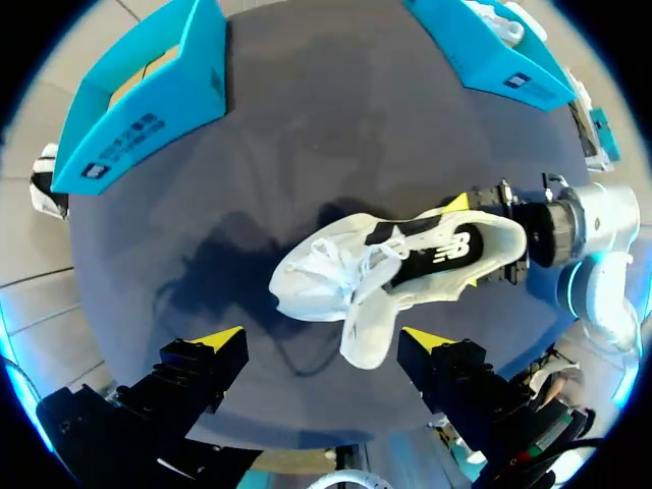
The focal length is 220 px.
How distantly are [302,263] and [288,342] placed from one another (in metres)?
0.14

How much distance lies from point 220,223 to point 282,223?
8.8 centimetres

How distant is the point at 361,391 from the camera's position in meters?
0.29

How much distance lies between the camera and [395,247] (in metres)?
0.19

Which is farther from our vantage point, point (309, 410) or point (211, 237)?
point (309, 410)

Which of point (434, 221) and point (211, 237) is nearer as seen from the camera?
point (434, 221)

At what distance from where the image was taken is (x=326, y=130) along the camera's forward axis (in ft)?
0.84

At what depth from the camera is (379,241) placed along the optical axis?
0.648 feet

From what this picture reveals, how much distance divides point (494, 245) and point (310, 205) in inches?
9.38

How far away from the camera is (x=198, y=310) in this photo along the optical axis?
28.1 centimetres

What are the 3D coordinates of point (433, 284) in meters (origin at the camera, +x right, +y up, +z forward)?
(0.112, -0.036, 0.199)

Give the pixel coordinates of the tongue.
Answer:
(367,331)

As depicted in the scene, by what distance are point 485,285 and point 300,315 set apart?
0.967 ft

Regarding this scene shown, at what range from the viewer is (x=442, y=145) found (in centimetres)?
25.6

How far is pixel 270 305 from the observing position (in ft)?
0.92

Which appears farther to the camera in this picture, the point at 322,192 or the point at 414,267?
the point at 322,192

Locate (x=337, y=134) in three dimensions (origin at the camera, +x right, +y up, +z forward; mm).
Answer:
(18, 151, 255)

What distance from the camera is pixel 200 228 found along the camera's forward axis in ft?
0.88
